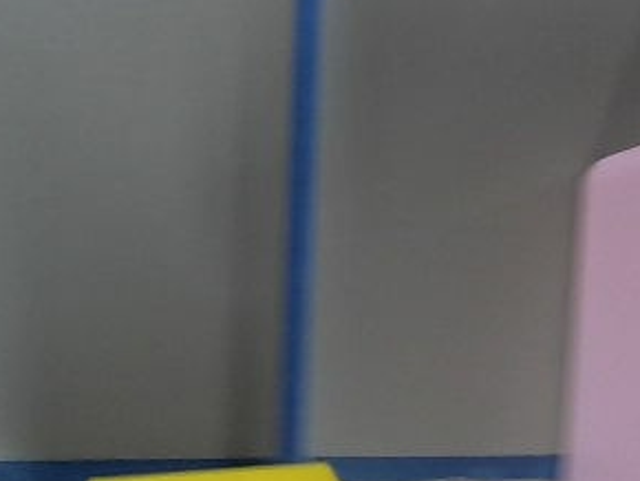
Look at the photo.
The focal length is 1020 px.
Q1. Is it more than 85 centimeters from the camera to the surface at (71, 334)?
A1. No

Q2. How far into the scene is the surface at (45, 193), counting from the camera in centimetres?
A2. 35.9 centimeters

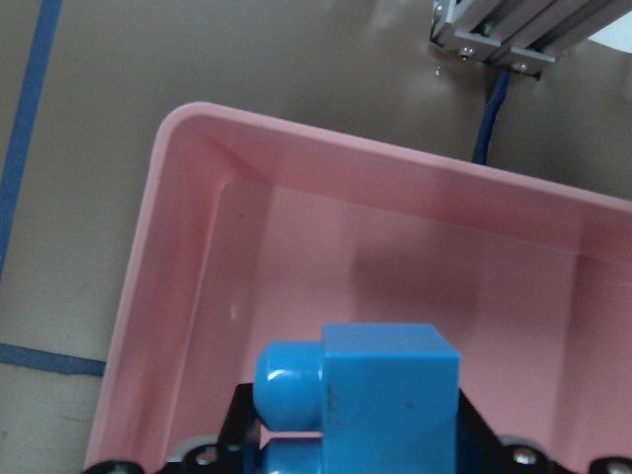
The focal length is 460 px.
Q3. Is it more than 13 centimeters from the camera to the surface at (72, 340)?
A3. Yes

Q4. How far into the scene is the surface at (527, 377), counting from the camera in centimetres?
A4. 26.6 centimeters

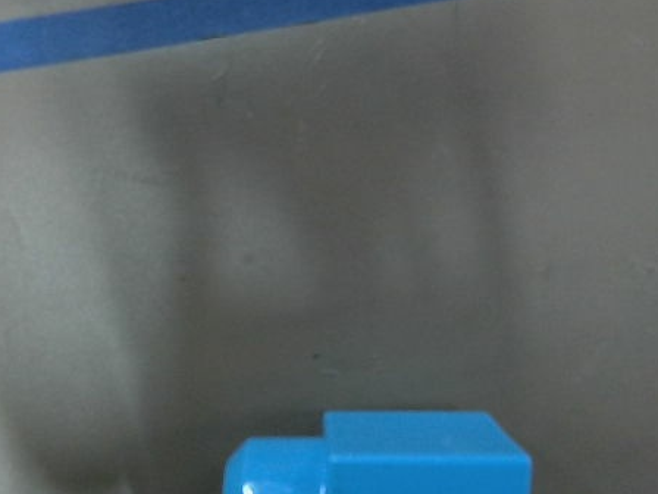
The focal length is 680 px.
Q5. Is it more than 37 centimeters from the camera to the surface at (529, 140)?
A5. No

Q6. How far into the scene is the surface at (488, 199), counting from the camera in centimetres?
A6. 15.6 centimeters

